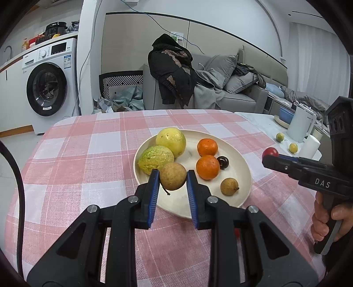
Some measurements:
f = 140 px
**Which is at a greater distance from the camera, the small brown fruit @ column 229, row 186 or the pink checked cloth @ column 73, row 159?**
the pink checked cloth

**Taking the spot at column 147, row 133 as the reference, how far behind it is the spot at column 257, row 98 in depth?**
about 0.991 m

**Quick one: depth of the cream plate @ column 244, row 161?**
about 0.226 m

